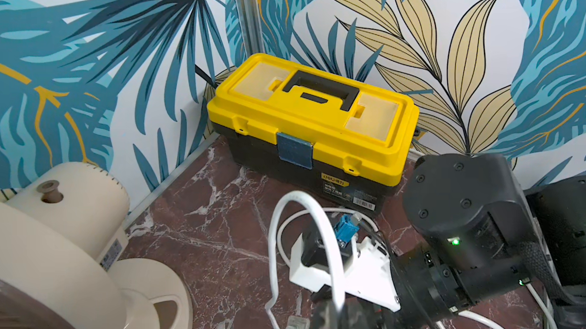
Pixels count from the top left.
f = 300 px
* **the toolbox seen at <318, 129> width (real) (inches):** 8.4
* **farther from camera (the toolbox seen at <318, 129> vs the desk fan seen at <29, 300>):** toolbox
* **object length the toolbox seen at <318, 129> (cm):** 35.2
